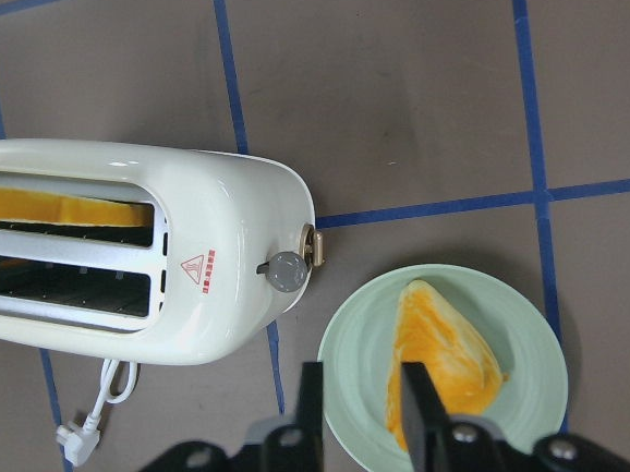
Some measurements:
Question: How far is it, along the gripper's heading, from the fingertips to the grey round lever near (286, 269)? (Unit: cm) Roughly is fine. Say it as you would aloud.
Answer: thirteen centimetres

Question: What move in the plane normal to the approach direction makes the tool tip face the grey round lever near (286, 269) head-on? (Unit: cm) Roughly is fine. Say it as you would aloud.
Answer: left: three centimetres, then up: one centimetre

